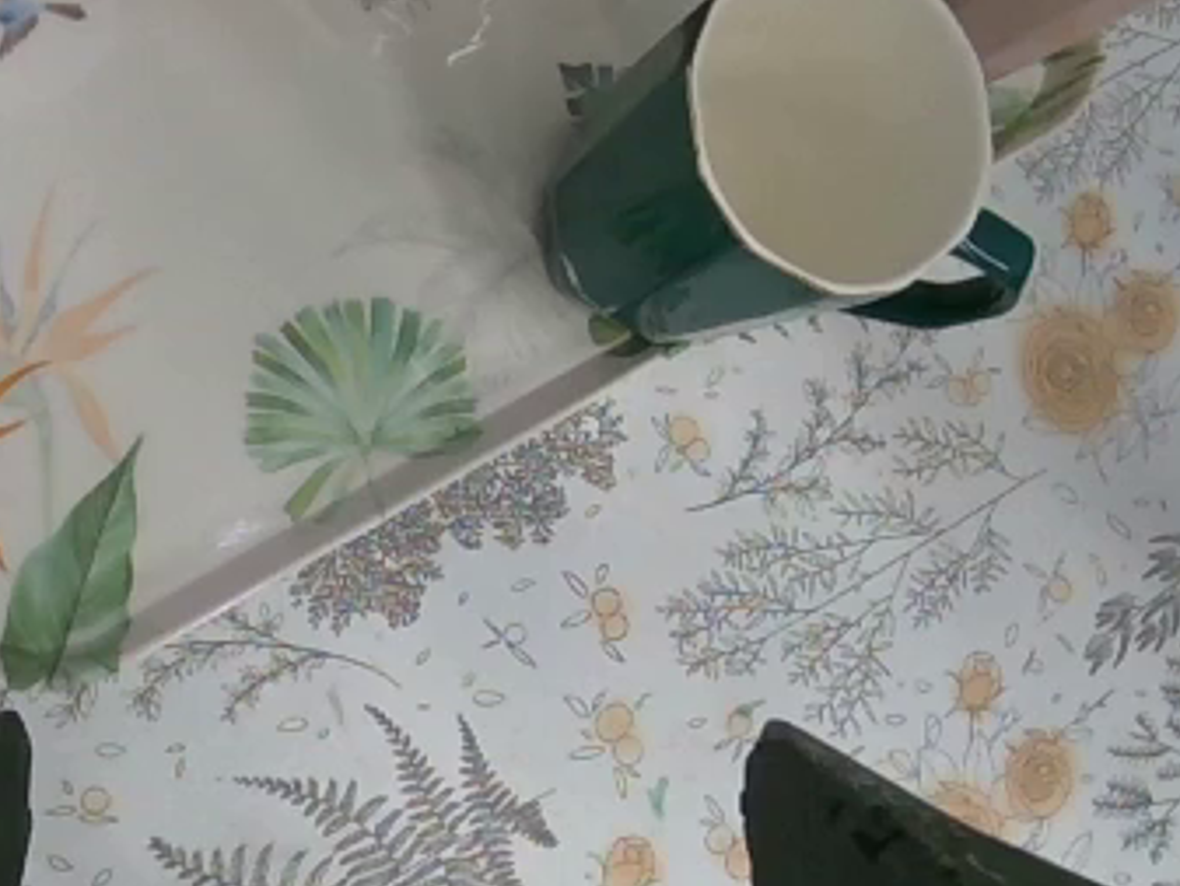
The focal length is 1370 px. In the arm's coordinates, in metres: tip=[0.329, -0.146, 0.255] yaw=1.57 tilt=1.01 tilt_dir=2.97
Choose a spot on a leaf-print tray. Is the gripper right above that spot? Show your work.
Leaf-print tray: pixel (96, 187)
Going straight down, the gripper lands at: (147, 739)
Error right in the picture ≈ -0.020 m
Error up in the picture ≈ 0.154 m
Picture right, in the arm's axes = (cos(yaw), sin(yaw)) = (cos(1.57), sin(1.57)) = (0.001, 1.000)
Picture up, in the arm's axes = (-sin(yaw), cos(yaw)) = (-1.000, 0.001)
Move = error right × picture right + error up × picture up = -0.020 × (0.001, 1.000) + 0.154 × (-1.000, 0.001) = (-0.154, -0.020) m
Target = tip + move = (0.329, -0.146) + (-0.154, -0.020) = (0.175, -0.166) m
Length of the move = √((-0.154)² + (-0.020)²) = 0.155 m
Lined up (within 0.02 m)? 0.155 ≥ 0.02, so no
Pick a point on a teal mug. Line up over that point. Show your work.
Teal mug: pixel (782, 169)
Going straight down, the gripper lands at: (147, 739)
Error right in the picture ≈ 0.134 m
Error up in the picture ≈ 0.137 m
Picture right, in the arm's axes = (cos(yaw), sin(yaw)) = (cos(1.57), sin(1.57)) = (0.001, 1.000)
Picture up, in the arm's axes = (-sin(yaw), cos(yaw)) = (-1.000, 0.001)
Move = error right × picture right + error up × picture up = 0.134 × (0.001, 1.000) + 0.137 × (-1.000, 0.001) = (-0.137, 0.134) m
Target = tip + move = (0.329, -0.146) + (-0.137, 0.134) = (0.192, -0.012) m
Length of the move = √((-0.137)² + 0.134²) = 0.192 m
Already lined up (within 0.02 m)? 0.192 ≥ 0.02, so no
